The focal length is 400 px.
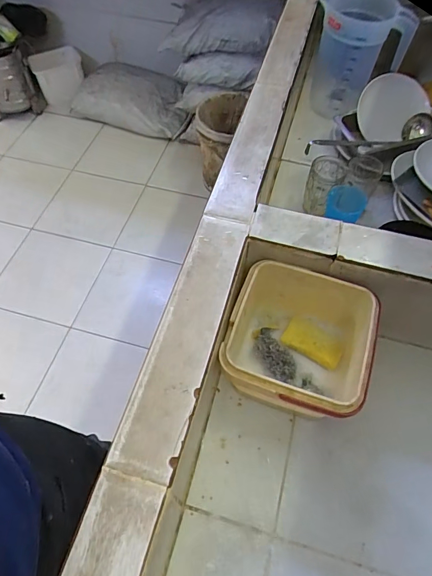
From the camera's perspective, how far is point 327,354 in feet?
2.25

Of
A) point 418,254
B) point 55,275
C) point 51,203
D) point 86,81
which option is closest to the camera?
point 418,254

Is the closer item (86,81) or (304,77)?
(304,77)

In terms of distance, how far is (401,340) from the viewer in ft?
2.46

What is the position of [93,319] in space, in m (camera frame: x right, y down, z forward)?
(-0.513, 0.129, 1.650)

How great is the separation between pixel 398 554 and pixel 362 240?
47.1 cm

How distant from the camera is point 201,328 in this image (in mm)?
544

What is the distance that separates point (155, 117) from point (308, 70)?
1.36m

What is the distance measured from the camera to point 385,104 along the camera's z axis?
1013 millimetres

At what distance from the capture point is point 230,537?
0.60m

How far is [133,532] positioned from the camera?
42.5 cm

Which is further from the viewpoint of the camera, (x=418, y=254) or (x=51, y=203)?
(x=51, y=203)

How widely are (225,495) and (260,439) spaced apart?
0.340ft

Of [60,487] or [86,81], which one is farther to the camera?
[86,81]

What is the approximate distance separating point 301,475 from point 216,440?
5.81 inches

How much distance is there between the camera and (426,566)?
585mm

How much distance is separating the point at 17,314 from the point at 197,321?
1.38 m

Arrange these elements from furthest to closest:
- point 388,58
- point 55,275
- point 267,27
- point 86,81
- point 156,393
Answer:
point 86,81
point 55,275
point 267,27
point 388,58
point 156,393

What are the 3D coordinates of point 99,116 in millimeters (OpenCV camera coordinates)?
(-716, -1058, 2405)

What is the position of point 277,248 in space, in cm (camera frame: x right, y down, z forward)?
(9.9, -6.4, 64.2)

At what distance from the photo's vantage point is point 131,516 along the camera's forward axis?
0.43m

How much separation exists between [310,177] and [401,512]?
649mm

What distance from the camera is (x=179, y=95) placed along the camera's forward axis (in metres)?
2.16
